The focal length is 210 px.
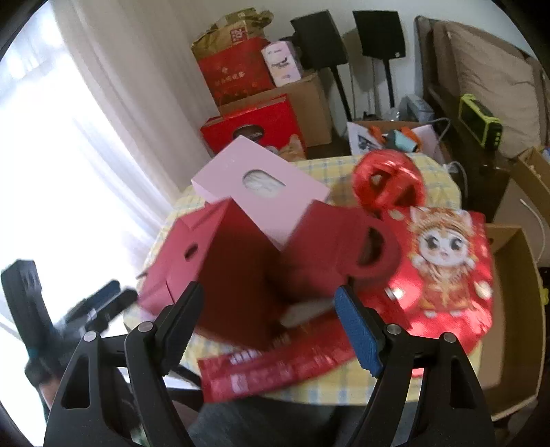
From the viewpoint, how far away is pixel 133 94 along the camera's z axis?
15.21 inches

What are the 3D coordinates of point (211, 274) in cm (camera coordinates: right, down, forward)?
(-4.6, 3.7, 16.1)

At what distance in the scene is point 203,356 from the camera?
0.231 meters

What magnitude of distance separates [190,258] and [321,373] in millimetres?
166

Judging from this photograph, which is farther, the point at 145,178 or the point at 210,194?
the point at 145,178

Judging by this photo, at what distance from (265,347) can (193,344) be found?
118mm

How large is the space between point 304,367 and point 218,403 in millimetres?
124

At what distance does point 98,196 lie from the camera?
0.422 metres

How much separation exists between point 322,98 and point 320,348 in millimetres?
796

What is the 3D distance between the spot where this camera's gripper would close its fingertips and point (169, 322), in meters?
0.070

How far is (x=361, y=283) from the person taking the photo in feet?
0.575

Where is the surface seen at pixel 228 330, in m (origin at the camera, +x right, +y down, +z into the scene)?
(-0.035, 0.088, 0.163)

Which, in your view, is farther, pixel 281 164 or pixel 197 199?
pixel 197 199

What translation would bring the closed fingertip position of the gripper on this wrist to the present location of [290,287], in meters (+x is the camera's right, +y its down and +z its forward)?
(0.020, 0.025, 0.082)

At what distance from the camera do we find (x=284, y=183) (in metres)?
0.295

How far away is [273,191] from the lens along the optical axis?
0.955 feet

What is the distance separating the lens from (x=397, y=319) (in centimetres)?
15.9

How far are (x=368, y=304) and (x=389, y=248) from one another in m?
0.056

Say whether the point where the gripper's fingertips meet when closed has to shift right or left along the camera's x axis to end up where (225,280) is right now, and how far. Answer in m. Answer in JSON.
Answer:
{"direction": "left", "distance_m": 0.038}

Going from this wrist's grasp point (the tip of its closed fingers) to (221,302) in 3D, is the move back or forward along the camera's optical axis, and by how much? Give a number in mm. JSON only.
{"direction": "forward", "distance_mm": 34}

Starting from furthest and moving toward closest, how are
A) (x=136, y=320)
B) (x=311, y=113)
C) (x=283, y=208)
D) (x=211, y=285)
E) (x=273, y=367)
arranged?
(x=311, y=113), (x=136, y=320), (x=283, y=208), (x=273, y=367), (x=211, y=285)

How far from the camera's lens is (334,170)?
372 mm

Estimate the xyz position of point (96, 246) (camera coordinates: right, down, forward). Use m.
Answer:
(-0.493, 0.052, 0.451)

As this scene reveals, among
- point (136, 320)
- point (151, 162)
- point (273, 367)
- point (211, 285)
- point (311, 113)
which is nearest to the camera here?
point (211, 285)

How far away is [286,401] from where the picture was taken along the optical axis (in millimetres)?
170

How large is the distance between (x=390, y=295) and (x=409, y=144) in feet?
2.010

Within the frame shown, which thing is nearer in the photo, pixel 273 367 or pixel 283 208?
pixel 273 367
